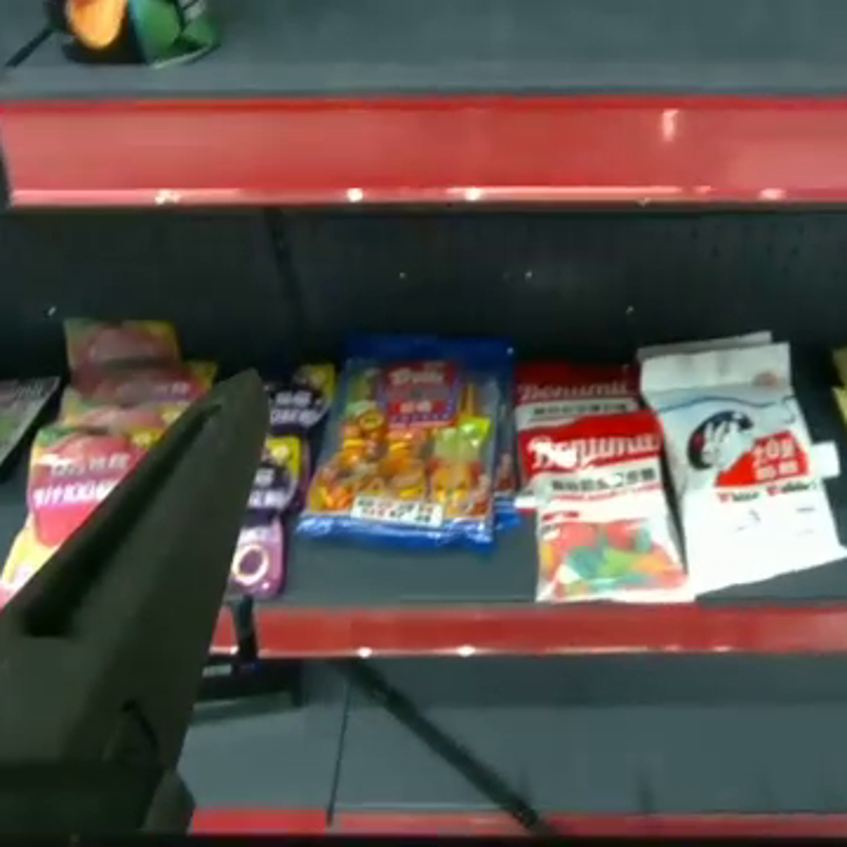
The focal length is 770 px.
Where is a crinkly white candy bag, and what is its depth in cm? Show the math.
Position in the image: (744, 474)
Endpoints: (716, 352), (772, 575)
Size in pixels = sqrt((772 - 716)**2 + (575 - 352)**2) = 230 px
Actual size ~ 20.6 cm
Depth = focal length * actual size / size in pixels = 770 * 20.6 / 230 = 69.0 cm
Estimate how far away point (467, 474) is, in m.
0.646
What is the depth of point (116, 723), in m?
0.074
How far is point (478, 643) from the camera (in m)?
0.610
